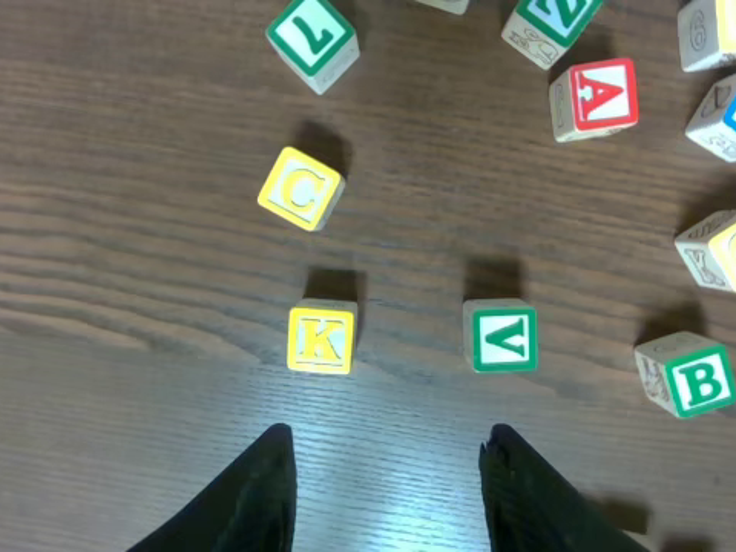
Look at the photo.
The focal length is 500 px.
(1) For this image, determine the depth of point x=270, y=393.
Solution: 0.27 meters
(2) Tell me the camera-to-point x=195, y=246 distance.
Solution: 0.26 meters
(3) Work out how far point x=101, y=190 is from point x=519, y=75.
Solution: 0.22 meters
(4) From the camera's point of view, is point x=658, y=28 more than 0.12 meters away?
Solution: Yes
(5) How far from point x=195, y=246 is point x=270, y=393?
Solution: 0.09 meters
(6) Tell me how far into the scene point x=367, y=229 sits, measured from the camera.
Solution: 0.26 meters
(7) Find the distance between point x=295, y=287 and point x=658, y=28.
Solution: 0.23 meters
